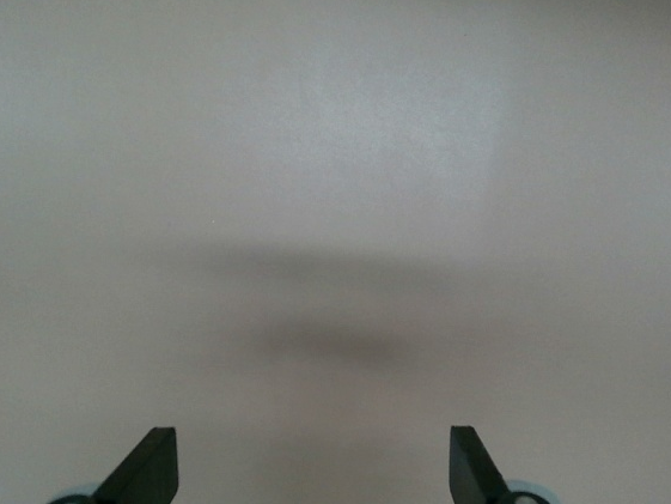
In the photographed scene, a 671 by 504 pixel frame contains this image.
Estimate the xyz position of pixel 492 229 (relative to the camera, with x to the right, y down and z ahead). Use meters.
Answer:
(0.157, -0.023, 0.462)

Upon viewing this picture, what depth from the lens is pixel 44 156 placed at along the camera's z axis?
1.550ft

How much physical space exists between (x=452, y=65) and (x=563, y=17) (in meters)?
0.110

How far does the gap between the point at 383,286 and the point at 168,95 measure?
28.6cm

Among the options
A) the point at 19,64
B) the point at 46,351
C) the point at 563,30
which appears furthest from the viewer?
the point at 46,351

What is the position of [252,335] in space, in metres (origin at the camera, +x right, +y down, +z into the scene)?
(-0.087, 0.089, 0.491)

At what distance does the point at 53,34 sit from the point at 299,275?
0.335 meters

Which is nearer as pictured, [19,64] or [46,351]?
[19,64]

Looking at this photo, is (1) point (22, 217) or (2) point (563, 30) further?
(1) point (22, 217)

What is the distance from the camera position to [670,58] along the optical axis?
430 mm

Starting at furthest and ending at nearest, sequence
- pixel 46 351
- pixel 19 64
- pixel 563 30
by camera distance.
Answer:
1. pixel 46 351
2. pixel 19 64
3. pixel 563 30

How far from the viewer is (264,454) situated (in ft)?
1.676

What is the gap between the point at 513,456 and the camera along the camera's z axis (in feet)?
1.632

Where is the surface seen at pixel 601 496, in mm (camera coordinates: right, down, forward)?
(294, 271, 500)

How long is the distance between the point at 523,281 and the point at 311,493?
329 mm

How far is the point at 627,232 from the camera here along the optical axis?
45.6cm

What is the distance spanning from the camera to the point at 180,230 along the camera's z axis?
47.8cm

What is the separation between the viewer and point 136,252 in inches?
19.03

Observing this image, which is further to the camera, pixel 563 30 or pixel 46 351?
pixel 46 351

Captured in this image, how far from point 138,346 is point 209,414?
0.107 meters

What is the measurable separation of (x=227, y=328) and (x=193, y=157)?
0.588 feet

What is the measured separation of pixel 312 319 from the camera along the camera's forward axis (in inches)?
19.10

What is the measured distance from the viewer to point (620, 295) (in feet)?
1.529
